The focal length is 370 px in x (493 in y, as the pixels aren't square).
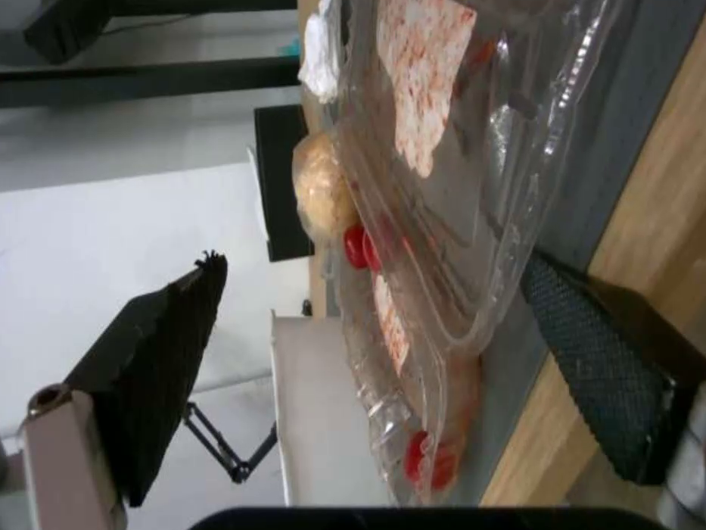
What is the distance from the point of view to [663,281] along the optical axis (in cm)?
8.8

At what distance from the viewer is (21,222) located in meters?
0.712

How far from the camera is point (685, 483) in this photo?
0.069 m

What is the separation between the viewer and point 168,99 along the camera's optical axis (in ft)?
2.996

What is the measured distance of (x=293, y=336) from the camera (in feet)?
1.126

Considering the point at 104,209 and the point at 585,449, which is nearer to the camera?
the point at 585,449

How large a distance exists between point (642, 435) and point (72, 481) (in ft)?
0.348

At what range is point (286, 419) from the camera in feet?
0.961

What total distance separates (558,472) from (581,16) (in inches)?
4.42

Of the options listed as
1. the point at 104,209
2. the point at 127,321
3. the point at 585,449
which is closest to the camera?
the point at 127,321

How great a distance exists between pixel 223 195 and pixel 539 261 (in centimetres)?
77.2

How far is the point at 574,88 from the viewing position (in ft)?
0.322

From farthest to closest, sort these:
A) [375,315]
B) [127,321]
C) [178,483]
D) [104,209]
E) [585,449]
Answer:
[178,483], [104,209], [375,315], [585,449], [127,321]

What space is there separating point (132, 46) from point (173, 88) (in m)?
0.432

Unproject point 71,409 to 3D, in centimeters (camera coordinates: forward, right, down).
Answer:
(6.7, -5.2, 2.0)

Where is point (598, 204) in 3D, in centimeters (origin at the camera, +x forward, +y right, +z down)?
(10.0, 6.7, -1.3)

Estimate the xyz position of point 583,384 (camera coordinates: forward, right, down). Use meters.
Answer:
(0.092, 0.058, 0.022)

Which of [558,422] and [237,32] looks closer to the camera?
[558,422]

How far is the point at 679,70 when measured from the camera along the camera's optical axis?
3.02 inches

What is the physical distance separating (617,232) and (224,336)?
101.3cm

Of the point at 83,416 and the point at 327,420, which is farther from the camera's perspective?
the point at 327,420

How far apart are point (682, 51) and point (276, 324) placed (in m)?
0.320

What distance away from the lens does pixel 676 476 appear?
0.071 meters
